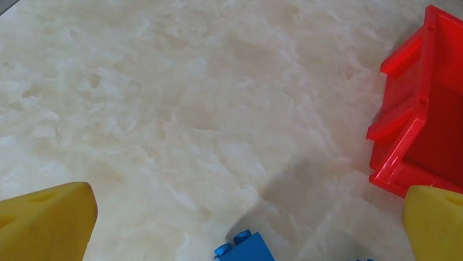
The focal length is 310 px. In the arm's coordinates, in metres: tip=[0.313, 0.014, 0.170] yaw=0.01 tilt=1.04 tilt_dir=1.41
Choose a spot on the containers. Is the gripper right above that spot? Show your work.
Containers: at (441, 100)
Spot straight below the gripper: (189, 247)
Offset right in the image ≈ 0.268 m
Offset up in the image ≈ 0.154 m
Image right, in the arm's axes = (cos(yaw), sin(yaw)) = (cos(0.01), sin(0.01)) = (1.000, 0.010)
Image up, in the arm's axes = (-sin(yaw), cos(yaw)) = (-0.010, 1.000)
Move = offset right * image right + offset up * image up = 0.268 * (1.000, 0.010) + 0.154 * (-0.010, 1.000) = (0.266, 0.157) m
Goal = tip + move = (0.313, 0.014) + (0.266, 0.157) = (0.579, 0.171) m
Distance to move = sqrt(0.266^2 + 0.157^2) = 0.309 m
Lined up (within 0.02 m)? 0.309 >= 0.02, so no
